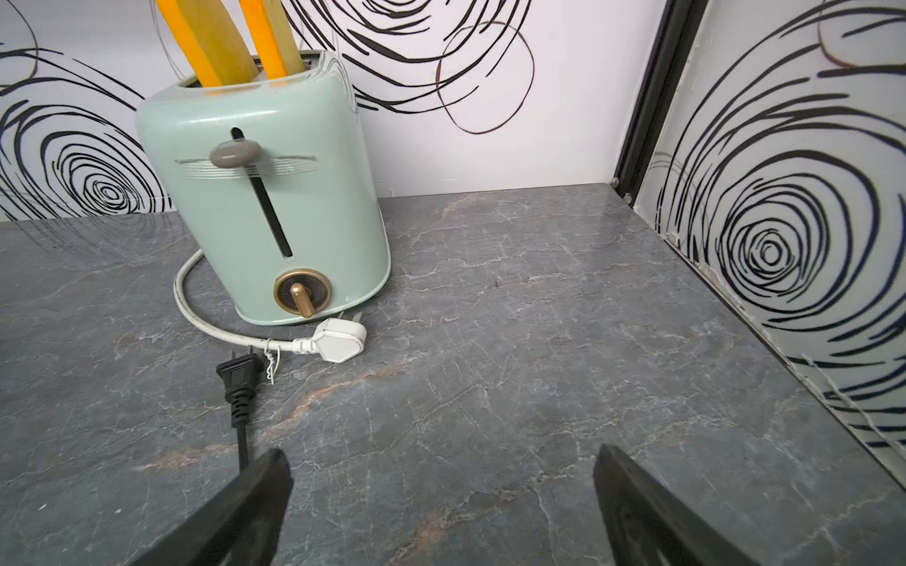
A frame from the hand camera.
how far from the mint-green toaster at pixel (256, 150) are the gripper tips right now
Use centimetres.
The gap is 16.8cm.

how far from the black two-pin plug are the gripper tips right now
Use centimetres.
The gap is 19.7cm.

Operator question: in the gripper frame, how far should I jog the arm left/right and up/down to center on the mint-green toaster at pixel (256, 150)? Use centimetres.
Move 10.0cm to the left and 7.1cm up.

